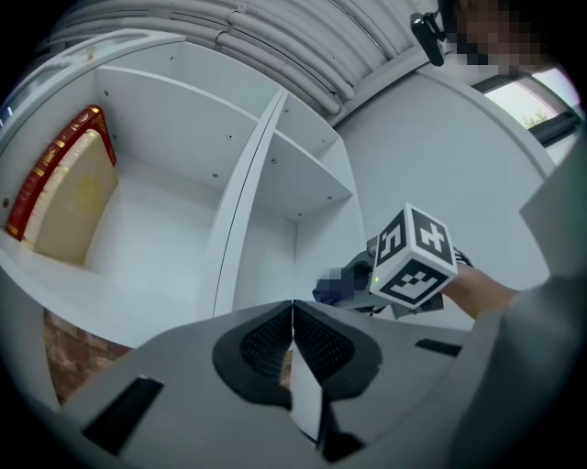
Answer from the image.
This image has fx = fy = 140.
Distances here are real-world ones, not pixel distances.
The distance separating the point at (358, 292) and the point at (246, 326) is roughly seventeen centimetres.
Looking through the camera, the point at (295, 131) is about forty-seven centimetres away.
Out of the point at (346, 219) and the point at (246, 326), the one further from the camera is the point at (346, 219).
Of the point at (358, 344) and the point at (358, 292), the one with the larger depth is the point at (358, 292).
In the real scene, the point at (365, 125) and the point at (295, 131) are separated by seventy-nine centimetres, point to point.
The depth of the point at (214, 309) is ten centimetres.
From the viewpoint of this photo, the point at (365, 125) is eighty-four centimetres away.
